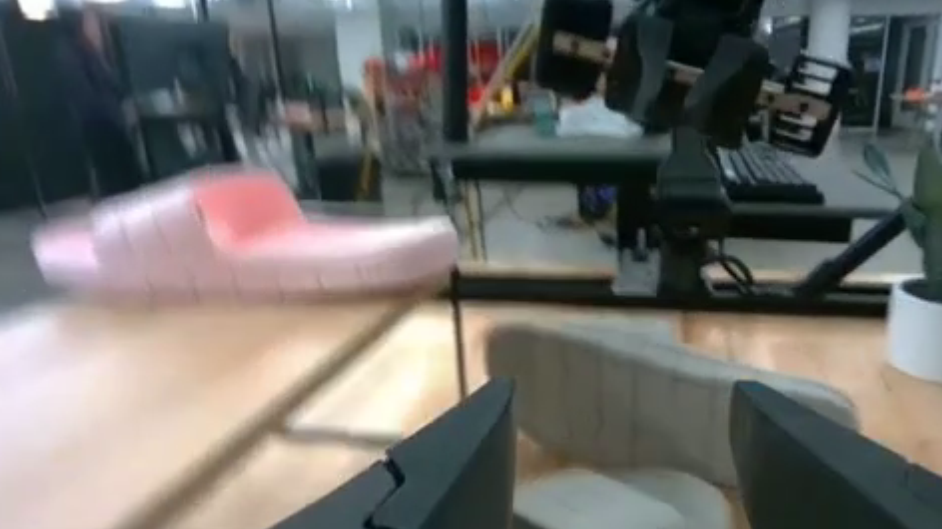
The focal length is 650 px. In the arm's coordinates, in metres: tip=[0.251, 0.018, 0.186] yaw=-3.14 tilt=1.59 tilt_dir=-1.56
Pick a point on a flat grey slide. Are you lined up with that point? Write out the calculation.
Flat grey slide: at (651, 408)
Spot straight below the gripper: below the image
Error right in the image ≈ 0.043 m
Error up in the image ≈ 0.293 m
Image right, in the arm's axes = (cos(yaw), sin(yaw)) = (cos(-3.14), sin(-3.14)) = (-1.000, -0.002)
Image up, in the arm's axes = (-sin(yaw), cos(yaw)) = (0.002, -1.000)
Move = error right × image right + error up × image up = 0.043 × (-1.000, -0.002) + 0.293 × (0.002, -1.000) = (-0.042, -0.293) m
New position = tip + move = (0.251, 0.018) + (-0.042, -0.293) = (0.209, -0.275) m
Distance to move = √((-0.042)² + (-0.293)²) = 0.296 m
Lined up (within 0.02 m)? 0.296 ≥ 0.02, so no
